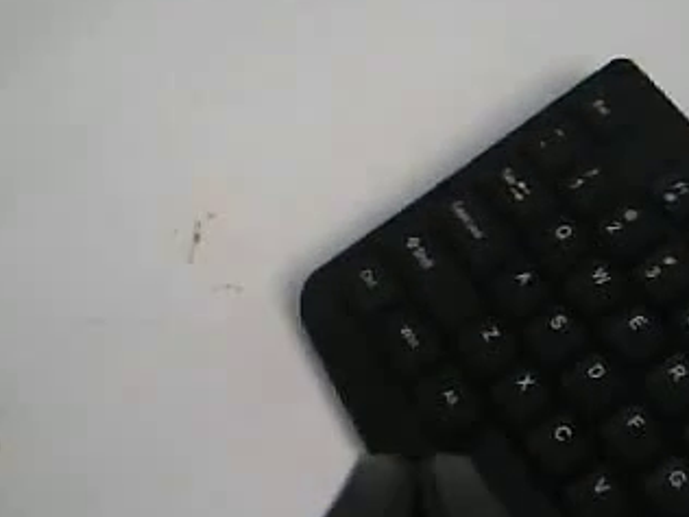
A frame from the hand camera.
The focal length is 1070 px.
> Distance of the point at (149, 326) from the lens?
Around 38 centimeters.
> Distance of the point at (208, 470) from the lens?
Around 35 centimeters.
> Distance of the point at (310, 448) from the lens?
Around 35 centimeters.
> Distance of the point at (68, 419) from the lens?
Around 38 centimeters.
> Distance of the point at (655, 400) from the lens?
Around 30 centimeters.
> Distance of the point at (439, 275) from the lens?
Around 34 centimeters.
